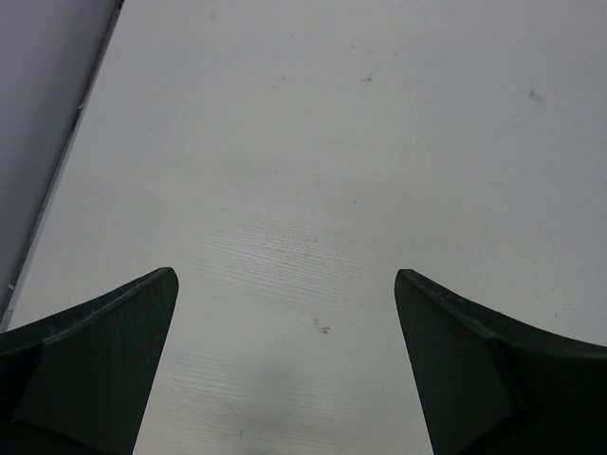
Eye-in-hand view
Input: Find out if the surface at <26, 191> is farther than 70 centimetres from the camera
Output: no
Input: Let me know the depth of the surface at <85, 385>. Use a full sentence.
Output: The image puts the surface at <85, 385> at a depth of 8.7 centimetres.
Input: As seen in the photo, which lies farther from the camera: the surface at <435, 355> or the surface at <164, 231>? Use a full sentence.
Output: Of the surface at <435, 355> and the surface at <164, 231>, the one with the larger depth is the surface at <164, 231>.
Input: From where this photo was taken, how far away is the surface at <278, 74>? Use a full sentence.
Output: From the lens, the surface at <278, 74> is about 39.7 centimetres away.
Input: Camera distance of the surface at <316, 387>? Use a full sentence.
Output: The surface at <316, 387> appears at a camera distance of 33.5 centimetres.
